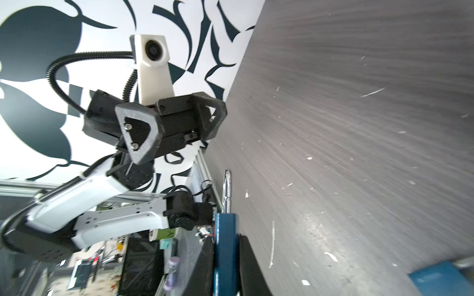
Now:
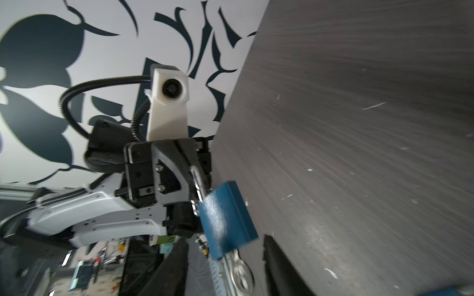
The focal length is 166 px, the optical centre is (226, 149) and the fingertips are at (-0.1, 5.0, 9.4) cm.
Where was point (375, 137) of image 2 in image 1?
[374, 123]
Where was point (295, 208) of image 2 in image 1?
[296, 196]
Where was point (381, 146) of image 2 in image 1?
[380, 131]
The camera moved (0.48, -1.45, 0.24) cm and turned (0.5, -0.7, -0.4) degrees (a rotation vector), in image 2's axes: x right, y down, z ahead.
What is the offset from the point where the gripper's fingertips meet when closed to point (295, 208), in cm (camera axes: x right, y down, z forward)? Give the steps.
Match in image 1: (296, 196)
Lens distortion: small, but non-square pixels can throw off triangulation
Depth ≈ 28.4 cm
Right of the camera ≈ 11.9 cm
Down from the camera ≈ 9.4 cm
Offset = (right, down, depth) - fingertips = (11.9, 9.4, 28.4) - (-0.1, 5.0, 9.4) = (12.0, 4.4, 19.0) cm
Would the fingertips close on that exact spot? no
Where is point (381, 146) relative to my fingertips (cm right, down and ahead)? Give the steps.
Match in image 1: (380, 131)
Lens distortion: small, but non-square pixels can throw off triangulation
Depth ≈ 20.3 cm
Right of the camera = (x - centre x) * depth / focal length = (381 - 226) * 20.3 / 166 = 19.0 cm
Down from the camera = (y - centre y) * depth / focal length = (146 - 149) * 20.3 / 166 = -0.4 cm
Offset = (right, down, depth) - fingertips = (19.0, -0.4, 20.3) - (-0.1, 5.0, 9.4) = (19.1, -5.4, 10.9) cm
Would the fingertips close on that exact spot? no
